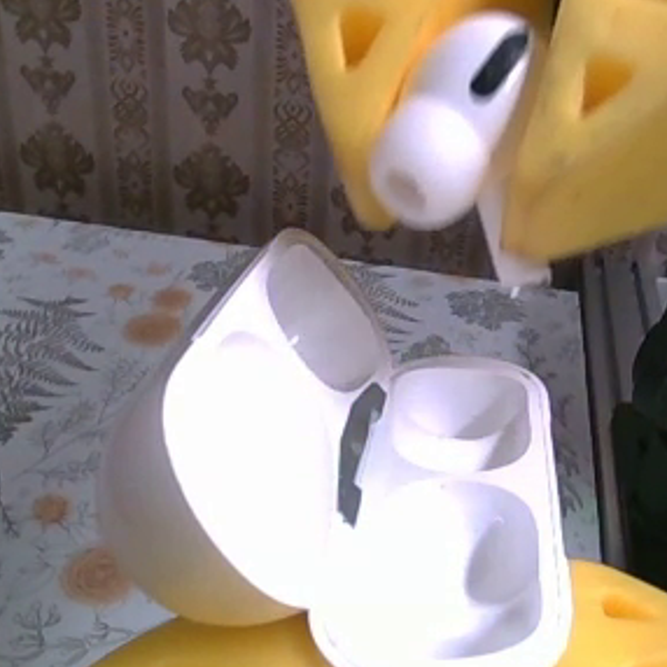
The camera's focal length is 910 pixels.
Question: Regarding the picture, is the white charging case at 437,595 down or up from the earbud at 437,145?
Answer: down

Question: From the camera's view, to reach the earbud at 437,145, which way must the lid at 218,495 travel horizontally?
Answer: right

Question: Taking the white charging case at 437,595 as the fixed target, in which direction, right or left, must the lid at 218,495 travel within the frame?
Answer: right

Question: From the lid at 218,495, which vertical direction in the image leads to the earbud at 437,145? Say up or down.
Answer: up

